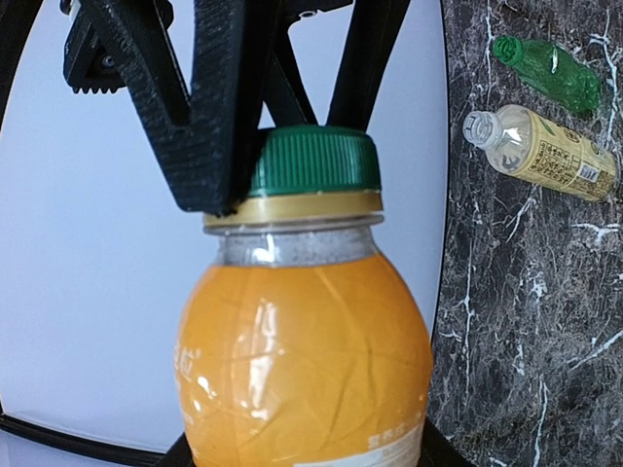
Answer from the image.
the on-screen vertical direction for getting the green cap seen at 306,158 to the white label seen at 401,452 is down
To place the white label seen at 401,452 at the orange bottle seen at 304,359, the robot would have to move it horizontally to the left in the image.
Relative to the green cap seen at 306,158, the white label seen at 401,452 is on the right in the image.
In this shot, the vertical image direction of the green cap seen at 306,158 with respect to the orange bottle seen at 304,359 is up.
